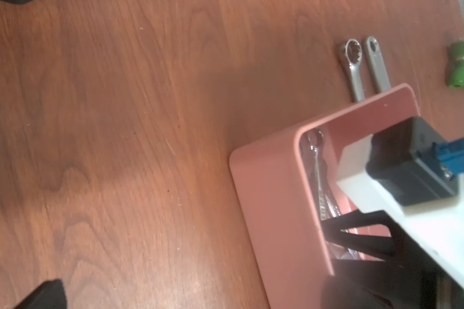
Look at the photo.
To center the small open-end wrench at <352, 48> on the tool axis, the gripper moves 0.192 m to the right and 0.013 m up.
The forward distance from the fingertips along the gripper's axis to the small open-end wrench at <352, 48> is 0.285 m.
